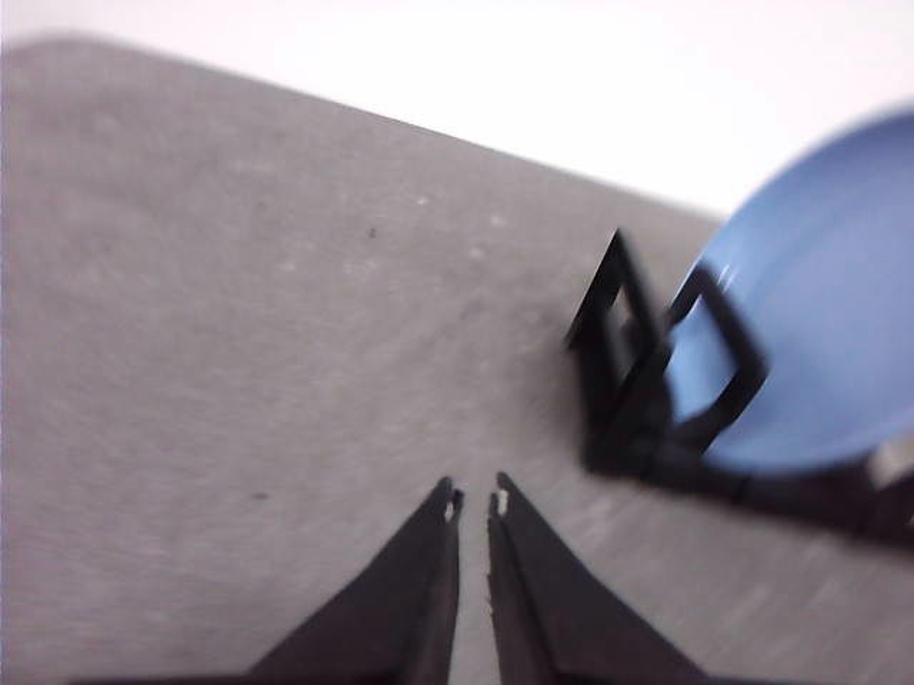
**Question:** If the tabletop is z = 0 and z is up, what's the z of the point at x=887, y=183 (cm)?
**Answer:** 13.6 centimetres.

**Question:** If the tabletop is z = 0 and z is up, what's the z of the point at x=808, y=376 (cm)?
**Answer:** 5.3 centimetres.

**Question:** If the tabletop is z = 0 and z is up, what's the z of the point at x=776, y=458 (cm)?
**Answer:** 3.7 centimetres.

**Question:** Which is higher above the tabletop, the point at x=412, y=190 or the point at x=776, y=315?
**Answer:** The point at x=776, y=315.

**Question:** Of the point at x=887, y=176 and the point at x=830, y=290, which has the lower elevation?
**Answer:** The point at x=830, y=290.

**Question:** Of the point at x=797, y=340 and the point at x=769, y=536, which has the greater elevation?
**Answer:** The point at x=797, y=340.

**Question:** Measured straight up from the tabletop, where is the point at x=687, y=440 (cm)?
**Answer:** 1.7 centimetres.

